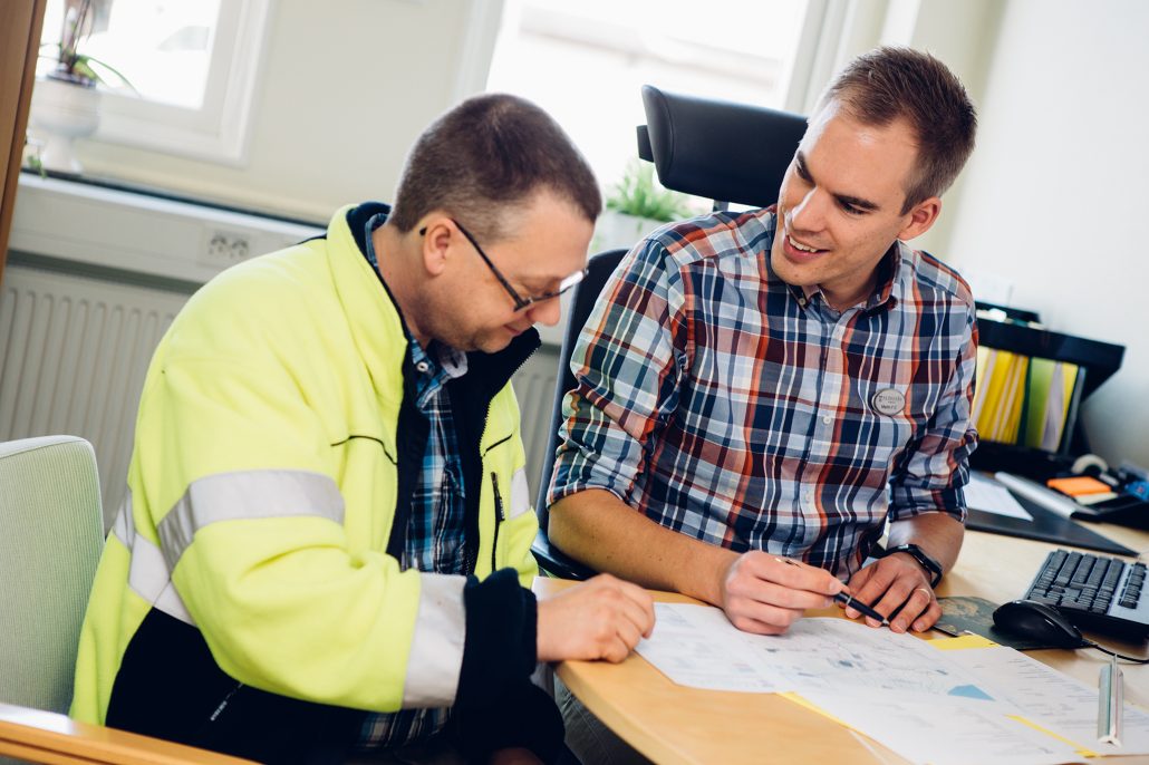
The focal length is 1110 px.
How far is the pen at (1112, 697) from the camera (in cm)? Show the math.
Opposite edges: (1112, 659), (1110, 745)
Real span across the line of sight: about 9.0 cm
Apparent span = sqrt((1112 - 1110)^2 + (745 - 659)^2) = 86 px
Distance from the camera = focal length * real span / apparent span = 1110 * 9.0 / 86 = 116.2 cm
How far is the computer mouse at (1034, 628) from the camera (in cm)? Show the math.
Opposite edges: (992, 614), (1088, 644)
Real span across the line of sight: about 12.4 cm
Apparent span = sqrt((1088 - 992)^2 + (644 - 614)^2) = 101 px
Distance from the camera = focal length * real span / apparent span = 1110 * 12.4 / 101 = 136.3 cm
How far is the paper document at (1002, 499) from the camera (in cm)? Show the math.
Opposite edges: (965, 501), (1031, 515)
Real span across the line of sight: about 12.5 cm
Apparent span = sqrt((1031 - 965)^2 + (515 - 501)^2) = 67 px
Distance from the camera = focal length * real span / apparent span = 1110 * 12.5 / 67 = 207.1 cm
